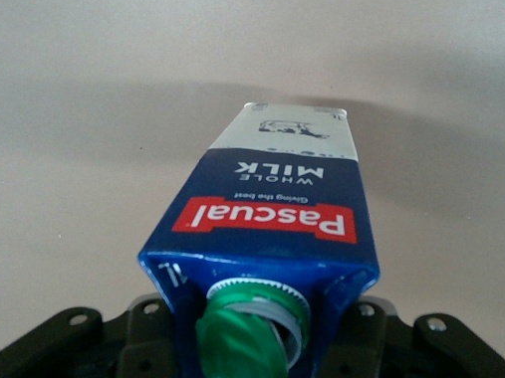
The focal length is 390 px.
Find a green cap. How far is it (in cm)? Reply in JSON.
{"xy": [241, 342], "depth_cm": 10.6}
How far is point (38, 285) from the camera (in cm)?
46.7
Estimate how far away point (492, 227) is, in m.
0.413
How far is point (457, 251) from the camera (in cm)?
42.4
